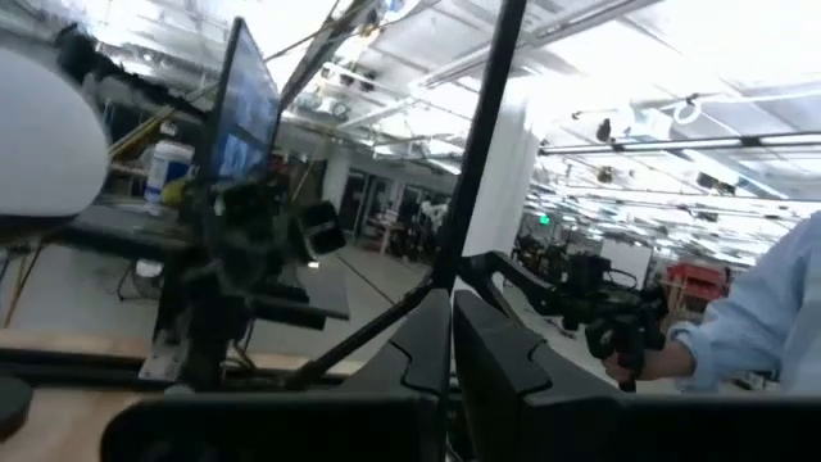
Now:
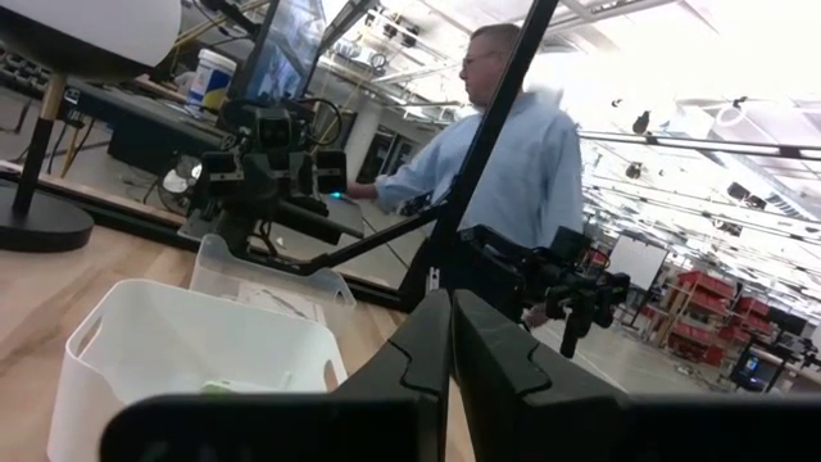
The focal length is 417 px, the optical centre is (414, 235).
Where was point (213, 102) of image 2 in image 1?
[173, 193]
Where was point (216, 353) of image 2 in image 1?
out of view
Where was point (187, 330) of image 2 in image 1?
out of view
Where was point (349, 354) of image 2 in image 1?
out of view
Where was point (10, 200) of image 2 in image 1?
out of view
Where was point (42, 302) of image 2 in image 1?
out of view
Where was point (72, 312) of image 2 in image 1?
out of view
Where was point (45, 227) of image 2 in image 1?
out of view
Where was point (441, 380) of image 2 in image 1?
on the gripper
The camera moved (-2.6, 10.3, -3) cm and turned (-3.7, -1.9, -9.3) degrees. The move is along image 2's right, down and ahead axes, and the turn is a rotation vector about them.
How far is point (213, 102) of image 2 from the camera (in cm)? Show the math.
Match in image 1: (173, 193)
Lens distortion: small
With the camera's turn undone = (173, 193) rotated by (3.7, 1.9, 9.3) degrees = (200, 130)
Parallax in y = 130 − 102 = 28 px
Pixels from centre = 130 − 235 = -105 px
Depth = (focal length × move down − pixels from centre × move ahead) / parallax = (417 × 10.3 − (-105) × (-3)) / 28 = (4295.1 − 315) / 28 = 3980.1 / 28 = 142.1 cm
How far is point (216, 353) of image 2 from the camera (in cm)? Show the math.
Match in image 1: out of view, so can't triangulate
Depth ≈ 35.7 cm
